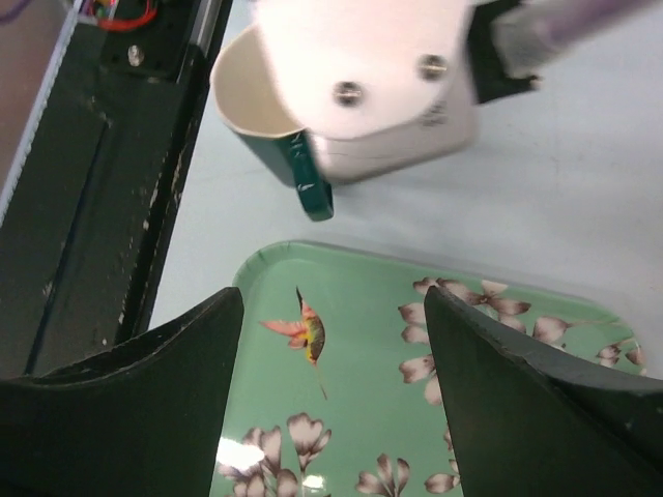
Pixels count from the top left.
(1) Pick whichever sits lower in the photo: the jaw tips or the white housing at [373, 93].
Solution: the jaw tips
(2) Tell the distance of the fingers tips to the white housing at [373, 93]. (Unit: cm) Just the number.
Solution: 7.9
